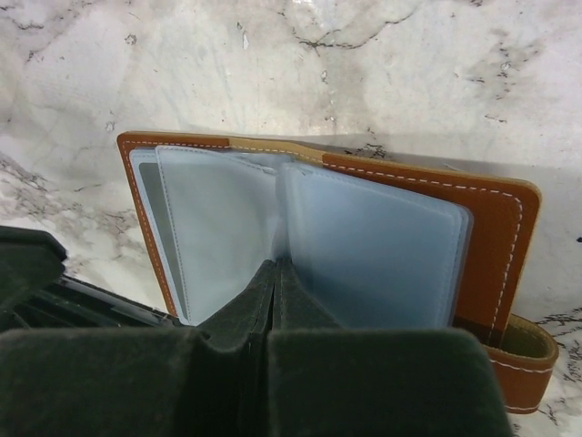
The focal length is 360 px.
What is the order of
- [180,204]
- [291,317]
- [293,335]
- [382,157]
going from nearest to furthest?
[293,335]
[291,317]
[382,157]
[180,204]

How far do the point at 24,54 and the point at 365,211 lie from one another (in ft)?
0.576

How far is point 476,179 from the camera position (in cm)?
8.6

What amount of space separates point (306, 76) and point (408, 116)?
0.111 ft

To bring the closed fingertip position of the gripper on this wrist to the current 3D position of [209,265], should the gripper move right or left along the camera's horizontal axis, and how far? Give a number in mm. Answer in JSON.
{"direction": "left", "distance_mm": 31}

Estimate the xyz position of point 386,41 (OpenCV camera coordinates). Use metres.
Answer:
(0.026, -0.049, 0.097)

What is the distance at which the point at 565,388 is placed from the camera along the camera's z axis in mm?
122

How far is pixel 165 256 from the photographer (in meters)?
0.167

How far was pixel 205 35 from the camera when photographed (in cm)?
12.1

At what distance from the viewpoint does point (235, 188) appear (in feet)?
0.438

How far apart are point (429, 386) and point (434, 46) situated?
90 millimetres

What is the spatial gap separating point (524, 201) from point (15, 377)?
9.6 cm

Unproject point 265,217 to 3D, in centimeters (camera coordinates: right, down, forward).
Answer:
(-1.0, -0.1, 13.3)

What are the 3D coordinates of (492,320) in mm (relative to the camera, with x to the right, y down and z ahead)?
(55, 27, 98)

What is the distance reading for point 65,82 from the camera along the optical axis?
16.2 cm

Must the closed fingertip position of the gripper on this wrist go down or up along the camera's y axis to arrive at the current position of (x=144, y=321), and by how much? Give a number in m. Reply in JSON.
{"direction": "down", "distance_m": 0.052}

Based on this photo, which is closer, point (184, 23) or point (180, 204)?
point (184, 23)

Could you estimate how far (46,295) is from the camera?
29.4cm

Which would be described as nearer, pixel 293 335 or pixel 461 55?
pixel 293 335

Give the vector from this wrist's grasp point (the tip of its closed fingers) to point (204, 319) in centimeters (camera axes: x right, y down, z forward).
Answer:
(-3.8, 2.9, 2.8)

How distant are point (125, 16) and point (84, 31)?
2.6 centimetres

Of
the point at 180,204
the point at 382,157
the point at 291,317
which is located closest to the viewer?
the point at 291,317

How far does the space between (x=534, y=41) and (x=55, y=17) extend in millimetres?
173

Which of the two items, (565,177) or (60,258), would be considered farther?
(60,258)

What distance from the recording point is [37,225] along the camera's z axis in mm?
239

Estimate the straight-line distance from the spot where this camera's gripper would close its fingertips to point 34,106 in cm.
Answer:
15.1

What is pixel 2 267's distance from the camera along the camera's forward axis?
0.119m
